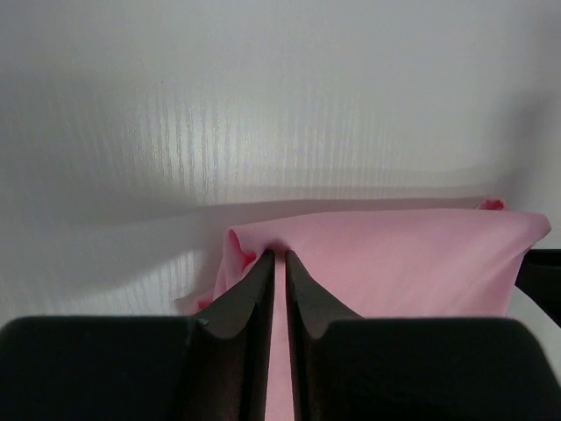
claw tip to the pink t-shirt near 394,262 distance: 8.4 centimetres
